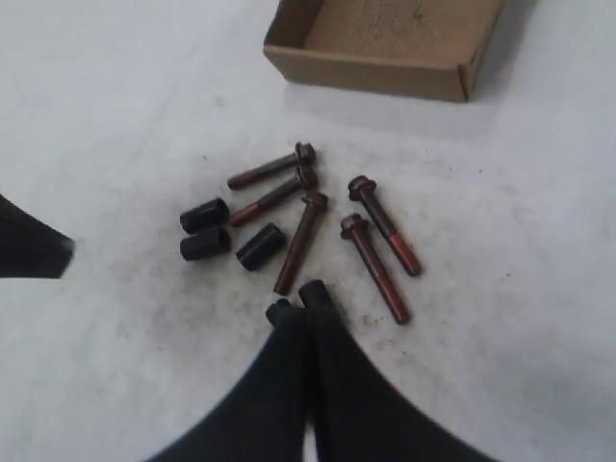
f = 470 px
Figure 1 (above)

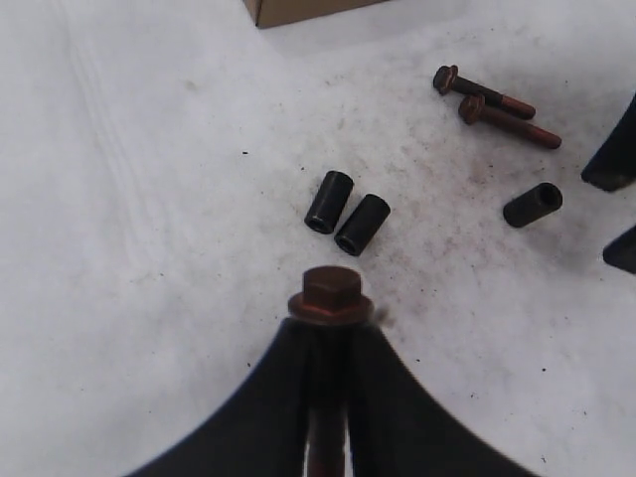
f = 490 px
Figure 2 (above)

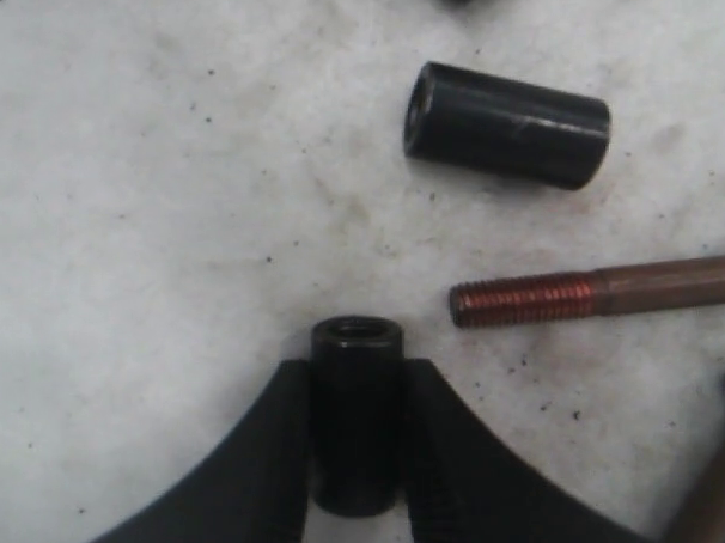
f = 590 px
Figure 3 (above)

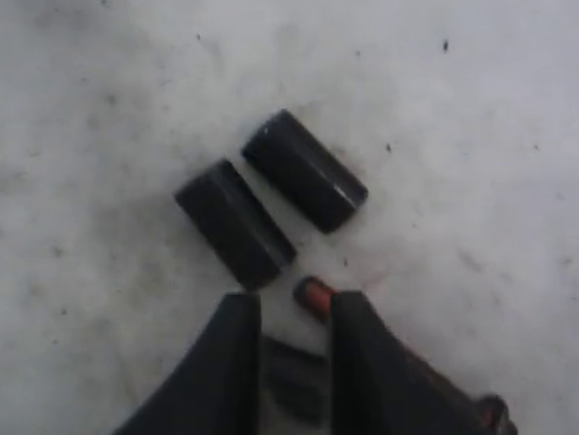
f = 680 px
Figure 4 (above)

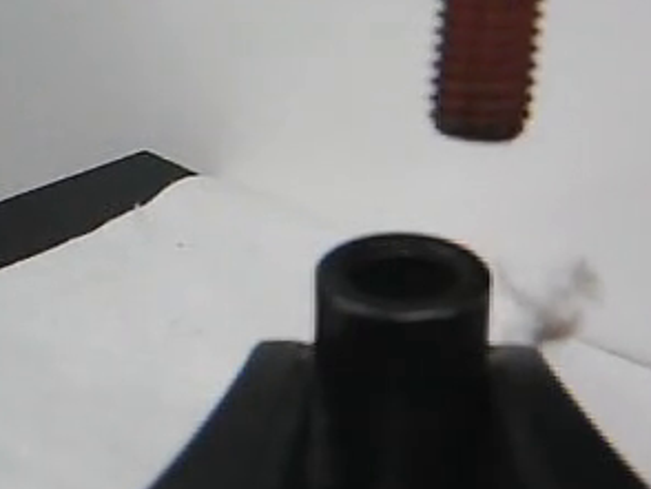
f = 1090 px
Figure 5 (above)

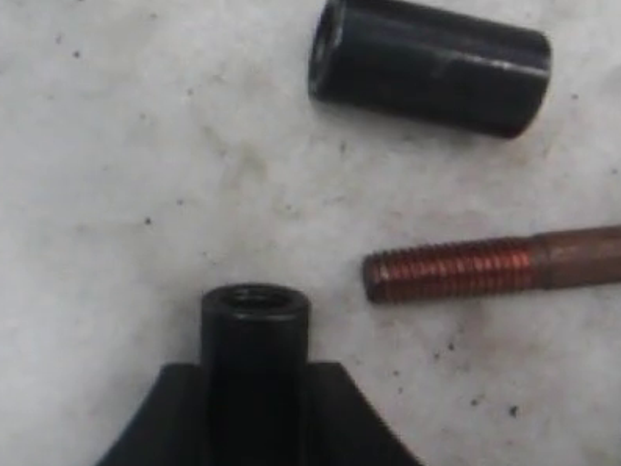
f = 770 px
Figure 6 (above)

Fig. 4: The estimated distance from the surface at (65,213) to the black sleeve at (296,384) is 76 mm.
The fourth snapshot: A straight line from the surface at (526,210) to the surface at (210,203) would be 96 mm long.
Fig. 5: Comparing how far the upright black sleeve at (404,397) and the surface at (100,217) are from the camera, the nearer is the upright black sleeve at (404,397).
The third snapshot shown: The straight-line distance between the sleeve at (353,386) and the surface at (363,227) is 31 mm.
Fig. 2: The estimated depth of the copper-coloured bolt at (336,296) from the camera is 102 mm.
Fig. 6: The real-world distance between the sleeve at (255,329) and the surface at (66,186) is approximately 40 mm.
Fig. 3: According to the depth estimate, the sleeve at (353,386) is 107 mm from the camera.
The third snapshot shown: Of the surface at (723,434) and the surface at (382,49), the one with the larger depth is the surface at (723,434).
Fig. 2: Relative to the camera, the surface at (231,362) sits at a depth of 247 mm.
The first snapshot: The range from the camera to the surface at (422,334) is 275 mm.
